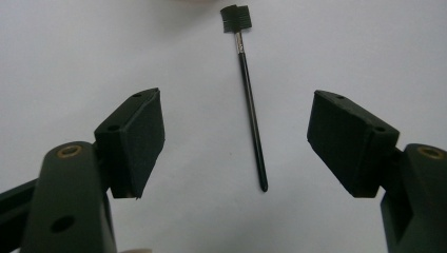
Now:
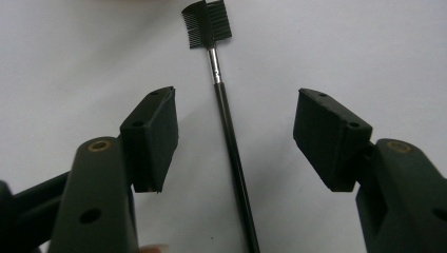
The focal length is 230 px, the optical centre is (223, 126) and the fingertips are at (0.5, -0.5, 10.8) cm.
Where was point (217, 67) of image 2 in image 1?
[241, 45]
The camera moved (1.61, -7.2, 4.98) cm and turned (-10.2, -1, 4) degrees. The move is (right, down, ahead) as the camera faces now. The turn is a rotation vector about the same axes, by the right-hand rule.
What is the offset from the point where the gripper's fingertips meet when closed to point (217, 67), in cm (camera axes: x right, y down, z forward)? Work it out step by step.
Match in image 1: (241, 45)
Lens distortion: small
Without the rotation = (241, 45) rotated by (10.2, 1, -4) degrees = (239, -6)
Parallax in y = -6 − 67 = -73 px
Pixels from centre = -6 − 126 = -132 px
Depth = (focal length × move down − pixels from centre × move ahead) ÷ parallax = (230 × (-7.2) − (-132) × 4.98) ÷ (-73) = (-1656 − (-657.36)) ÷ (-73) = -998.64 ÷ (-73) = 13.7 cm
Right of the camera = (x − centre x) × depth ÷ focal length = (217 − 223) × 13.7 ÷ 230 = -0.4 cm
Down from the camera = (y − centre y) × depth ÷ focal length = (67 − 126) × 13.7 ÷ 230 = -3.5 cm
Offset = (right, down, depth) − fingertips = (-0.4, -3.5, 13.7) − (0.5, -0.5, 10.8) = (-0.9, -3.0, 2.9) cm
Would the fingertips close on that exact spot? no
